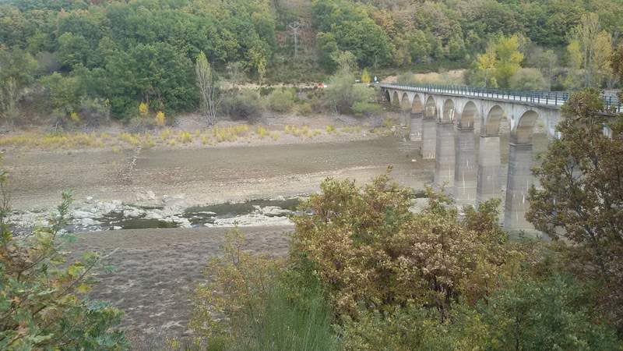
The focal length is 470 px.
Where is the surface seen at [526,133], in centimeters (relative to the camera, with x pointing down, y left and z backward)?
(-289, -1492, -3247)

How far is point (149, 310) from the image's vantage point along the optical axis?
1928 cm

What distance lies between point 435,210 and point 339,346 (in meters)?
9.70

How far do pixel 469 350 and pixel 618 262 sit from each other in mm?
4931

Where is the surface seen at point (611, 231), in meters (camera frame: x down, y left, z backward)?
(1.42, -7.68, -11.98)

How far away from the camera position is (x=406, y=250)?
45.4ft

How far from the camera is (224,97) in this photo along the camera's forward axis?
7694 cm

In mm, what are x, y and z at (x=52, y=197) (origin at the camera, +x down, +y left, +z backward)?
(1917, 22360, -40469)

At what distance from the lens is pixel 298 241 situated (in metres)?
16.0

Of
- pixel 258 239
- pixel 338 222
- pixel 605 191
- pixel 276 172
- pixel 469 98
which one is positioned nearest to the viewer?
pixel 605 191

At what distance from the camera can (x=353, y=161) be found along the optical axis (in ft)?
176

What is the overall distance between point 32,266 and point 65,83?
249ft

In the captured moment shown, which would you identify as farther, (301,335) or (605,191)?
(605,191)

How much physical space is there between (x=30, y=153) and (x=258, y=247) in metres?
45.3

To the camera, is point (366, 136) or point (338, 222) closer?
point (338, 222)

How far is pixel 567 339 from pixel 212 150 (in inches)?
2159

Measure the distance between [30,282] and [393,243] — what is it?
993cm

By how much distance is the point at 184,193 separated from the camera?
41562 millimetres

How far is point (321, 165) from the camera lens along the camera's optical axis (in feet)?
169

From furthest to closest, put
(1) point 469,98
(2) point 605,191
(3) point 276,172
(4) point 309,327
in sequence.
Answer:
(3) point 276,172 > (1) point 469,98 > (2) point 605,191 > (4) point 309,327

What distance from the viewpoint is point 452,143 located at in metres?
46.2

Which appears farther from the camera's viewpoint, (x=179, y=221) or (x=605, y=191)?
(x=179, y=221)

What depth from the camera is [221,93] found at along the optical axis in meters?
77.8
